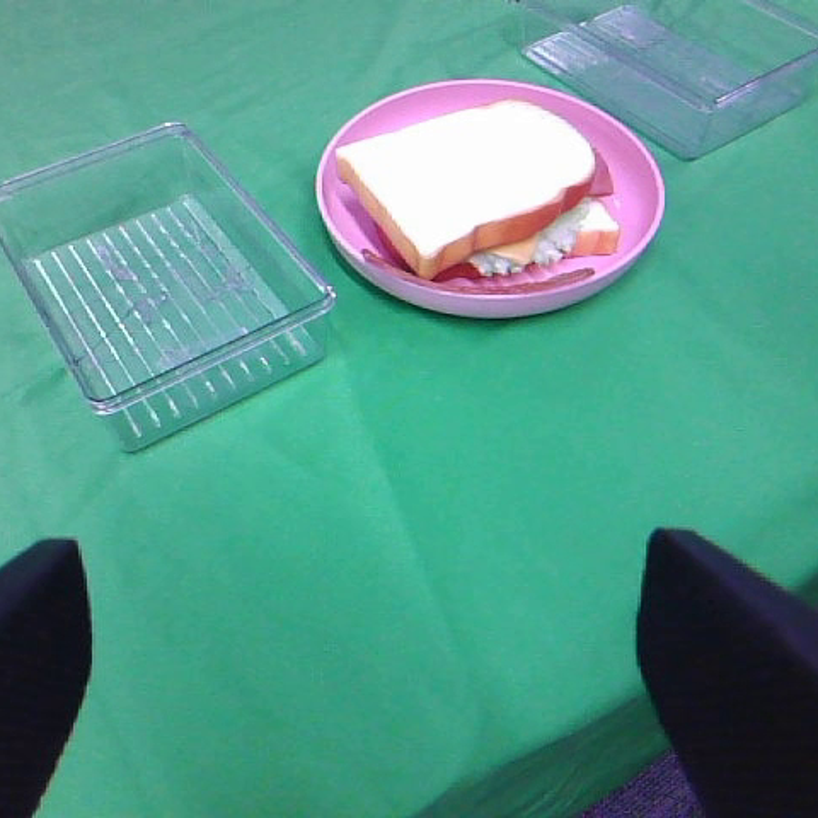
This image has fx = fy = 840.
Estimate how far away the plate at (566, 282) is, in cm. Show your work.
True size ≈ 20.6 cm
Opposite edges: (317, 198), (663, 198)
Size in pixels = 663 - 317 = 346 px
Depth = focal length * true size / size in pixels = 840 * 20.6 / 346 = 50.0 cm
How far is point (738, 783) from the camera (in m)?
0.095
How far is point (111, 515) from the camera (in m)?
0.406
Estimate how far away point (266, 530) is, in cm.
39.9
